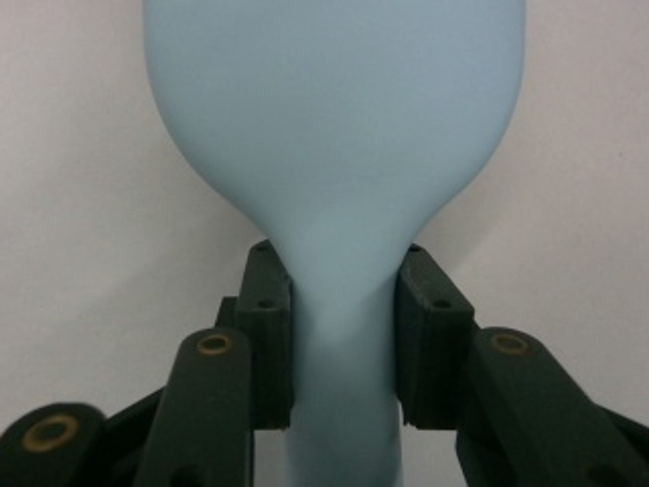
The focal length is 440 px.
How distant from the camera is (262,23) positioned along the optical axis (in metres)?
0.065

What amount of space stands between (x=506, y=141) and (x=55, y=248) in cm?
15.7

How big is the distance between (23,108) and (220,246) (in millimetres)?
83

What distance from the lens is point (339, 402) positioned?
0.082 m

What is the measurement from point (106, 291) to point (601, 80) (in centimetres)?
19.6

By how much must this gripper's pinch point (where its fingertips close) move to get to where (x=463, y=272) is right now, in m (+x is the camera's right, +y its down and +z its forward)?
(0.042, 0.003, 0.034)

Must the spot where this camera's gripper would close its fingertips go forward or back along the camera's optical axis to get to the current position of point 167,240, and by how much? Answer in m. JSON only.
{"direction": "forward", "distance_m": 0.023}

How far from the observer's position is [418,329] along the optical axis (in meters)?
0.076

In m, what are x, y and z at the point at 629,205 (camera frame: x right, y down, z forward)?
(0.109, -0.013, 0.163)

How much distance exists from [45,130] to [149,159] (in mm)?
36

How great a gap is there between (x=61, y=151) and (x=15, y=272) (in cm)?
4.2

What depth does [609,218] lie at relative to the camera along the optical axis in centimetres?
16.0

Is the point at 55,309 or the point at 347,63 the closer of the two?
the point at 347,63

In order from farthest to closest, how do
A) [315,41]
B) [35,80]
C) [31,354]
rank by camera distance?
[35,80] → [31,354] → [315,41]

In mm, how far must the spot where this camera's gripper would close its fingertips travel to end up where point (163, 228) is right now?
61

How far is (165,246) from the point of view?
0.135 m

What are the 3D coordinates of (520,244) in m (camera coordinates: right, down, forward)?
(0.066, 0.000, 0.152)

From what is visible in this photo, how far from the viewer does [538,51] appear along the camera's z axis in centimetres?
17.6

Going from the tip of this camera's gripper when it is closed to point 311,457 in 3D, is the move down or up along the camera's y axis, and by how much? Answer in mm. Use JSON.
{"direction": "down", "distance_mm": 34}

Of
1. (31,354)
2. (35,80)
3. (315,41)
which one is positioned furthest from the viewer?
(35,80)

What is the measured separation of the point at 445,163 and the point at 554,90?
12.5cm

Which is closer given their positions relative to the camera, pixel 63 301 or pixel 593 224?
pixel 63 301

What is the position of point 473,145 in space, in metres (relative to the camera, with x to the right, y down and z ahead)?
(0.025, -0.017, 0.077)

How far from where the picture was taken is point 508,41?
7.5cm

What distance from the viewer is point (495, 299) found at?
146mm

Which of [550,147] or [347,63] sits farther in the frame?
[550,147]

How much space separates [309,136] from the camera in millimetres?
73
